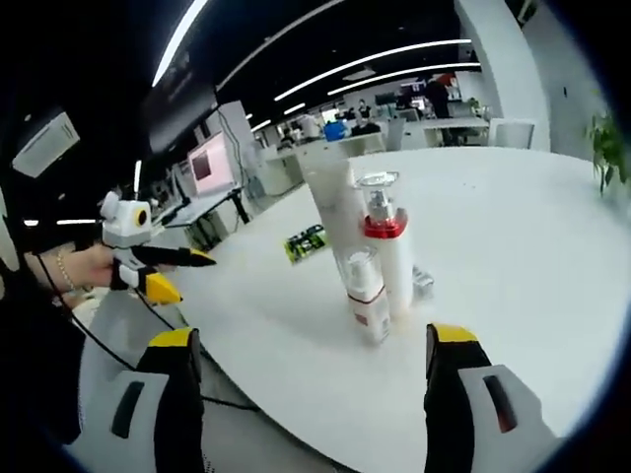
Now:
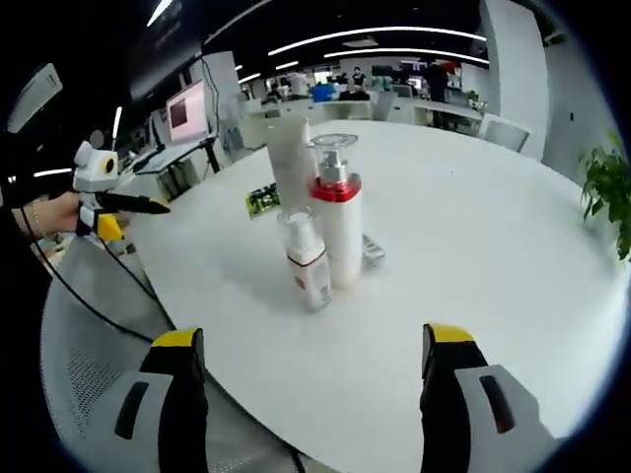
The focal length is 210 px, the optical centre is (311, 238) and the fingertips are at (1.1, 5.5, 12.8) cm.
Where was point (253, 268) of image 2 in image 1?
[305, 312]
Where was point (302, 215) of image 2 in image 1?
[361, 254]
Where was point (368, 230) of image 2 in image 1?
[416, 260]
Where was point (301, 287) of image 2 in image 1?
[362, 323]
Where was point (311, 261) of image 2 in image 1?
[373, 298]
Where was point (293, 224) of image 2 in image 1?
[354, 264]
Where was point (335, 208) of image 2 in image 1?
[387, 244]
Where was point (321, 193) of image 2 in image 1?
[373, 231]
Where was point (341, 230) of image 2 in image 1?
[394, 263]
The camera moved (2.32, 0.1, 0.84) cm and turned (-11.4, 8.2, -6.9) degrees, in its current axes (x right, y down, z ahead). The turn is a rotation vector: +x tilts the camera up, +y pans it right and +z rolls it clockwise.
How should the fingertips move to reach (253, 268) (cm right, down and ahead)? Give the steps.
In image 1: (305, 312)
Lens distortion: too large to triangulate
Estimated depth ≈ 29.4 cm
Right of the camera ≈ -8.4 cm
Down from the camera ≈ 4.4 cm
From the fingertips = (right, down, depth) - fingertips = (-8.4, 4.4, 29.4) - (1.1, 5.5, 12.8) = (-9.5, -1.1, 16.6) cm
If I closed now, would that point be between the fingertips? no
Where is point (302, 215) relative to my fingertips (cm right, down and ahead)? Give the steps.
In image 1: (361, 254)
Lens distortion: too large to triangulate
Estimated depth ≈ 16.2 cm
Right of the camera = (x - centre x) × depth / focal length = (302 - 311) × 16.2 / 210 = -0.7 cm
Down from the camera = (y - centre y) × depth / focal length = (215 - 238) × 16.2 / 210 = -1.8 cm
From the fingertips = (right, down, depth) - fingertips = (-0.7, -1.8, 16.2) - (1.1, 5.5, 12.8) = (-1.8, -7.3, 3.4) cm
If I closed now, would that point be between the fingertips? no
